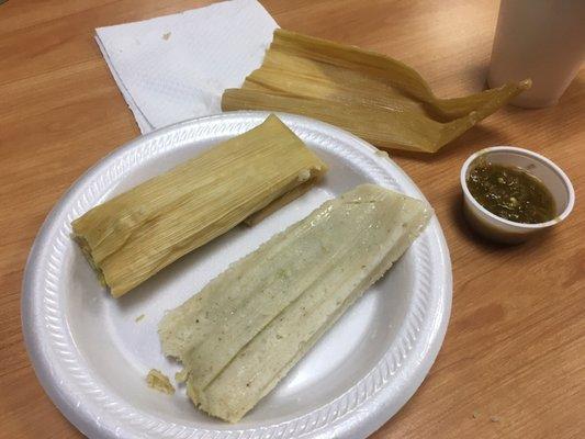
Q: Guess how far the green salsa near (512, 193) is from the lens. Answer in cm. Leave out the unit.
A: 45.0
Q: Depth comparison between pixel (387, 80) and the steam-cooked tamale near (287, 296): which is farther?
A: pixel (387, 80)
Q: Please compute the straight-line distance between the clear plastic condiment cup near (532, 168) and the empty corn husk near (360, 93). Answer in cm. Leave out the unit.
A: 11.9
